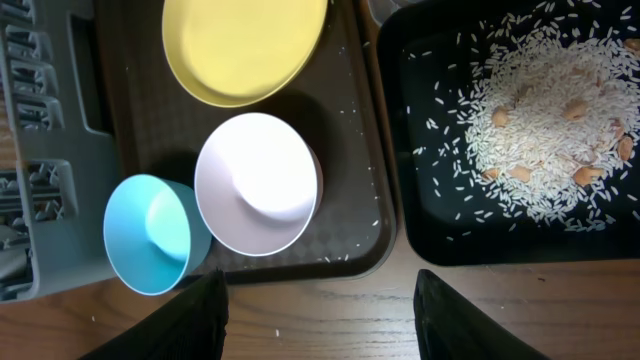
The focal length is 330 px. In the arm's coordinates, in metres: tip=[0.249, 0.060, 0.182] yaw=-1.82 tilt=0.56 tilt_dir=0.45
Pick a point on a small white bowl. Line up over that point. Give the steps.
Small white bowl: pixel (258, 173)
Where the gripper would land: (402, 220)
Gap right in the picture ≈ -0.136 m
Gap up in the picture ≈ 0.039 m
Picture right, in the arm's axes = (cos(yaw), sin(yaw)) = (cos(-1.82), sin(-1.82)) = (-0.247, -0.969)
Picture up, in the arm's axes = (-sin(yaw), cos(yaw)) = (0.969, -0.247)
Move = gap right · picture right + gap up · picture up = -0.136 · (-0.247, -0.969) + 0.039 · (0.969, -0.247) = (0.071, 0.122) m
Target = tip + move = (0.249, 0.060) + (0.071, 0.122) = (0.320, 0.182) m
Length of the move = √(0.071² + 0.122²) = 0.141 m
Lined up already (within 0.02 m)? 0.141 ≥ 0.02, so no
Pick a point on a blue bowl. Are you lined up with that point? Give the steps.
Blue bowl: pixel (156, 231)
Where the gripper would land: (402, 220)
Gap right in the picture ≈ -0.272 m
Gap up in the picture ≈ -0.028 m
Picture right, in the arm's axes = (cos(yaw), sin(yaw)) = (cos(-1.82), sin(-1.82)) = (-0.247, -0.969)
Picture up, in the arm's axes = (-sin(yaw), cos(yaw)) = (0.969, -0.247)
Move = gap right · picture right + gap up · picture up = -0.272 · (-0.247, -0.969) + (-0.028) · (0.969, -0.247) = (0.040, 0.270) m
Target = tip + move = (0.249, 0.060) + (0.040, 0.270) = (0.289, 0.330) m
Length of the move = √(0.040² + 0.270²) = 0.273 m
Lined up (within 0.02 m)? 0.273 ≥ 0.02, so no
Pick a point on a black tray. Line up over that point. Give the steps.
Black tray: pixel (421, 30)
Where the gripper would land: (402, 220)
Gap right in the picture ≈ 0.015 m
Gap up in the picture ≈ 0.150 m
Picture right, in the arm's axes = (cos(yaw), sin(yaw)) = (cos(-1.82), sin(-1.82)) = (-0.247, -0.969)
Picture up, in the arm's axes = (-sin(yaw), cos(yaw)) = (0.969, -0.247)
Move = gap right · picture right + gap up · picture up = 0.015 · (-0.247, -0.969) + 0.150 · (0.969, -0.247) = (0.142, -0.052) m
Target = tip + move = (0.249, 0.060) + (0.142, -0.052) = (0.391, 0.008) m
Length of the move = √(0.142² + (-0.052)²) = 0.151 m
Lined up already (within 0.02 m)? 0.151 ≥ 0.02, so no
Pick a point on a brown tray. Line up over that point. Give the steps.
Brown tray: pixel (165, 123)
Where the gripper would land: (402, 220)
Gap right in the picture ≈ -0.260 m
Gap up in the picture ≈ 0.095 m
Picture right, in the arm's axes = (cos(yaw), sin(yaw)) = (cos(-1.82), sin(-1.82)) = (-0.247, -0.969)
Picture up, in the arm's axes = (-sin(yaw), cos(yaw)) = (0.969, -0.247)
Move = gap right · picture right + gap up · picture up = -0.260 · (-0.247, -0.969) + 0.095 · (0.969, -0.247) = (0.156, 0.228) m
Target = tip + move = (0.249, 0.060) + (0.156, 0.228) = (0.405, 0.288) m
Length of the move = √(0.156² + 0.228²) = 0.276 m
Lined up already (within 0.02 m)? 0.276 ≥ 0.02, so no
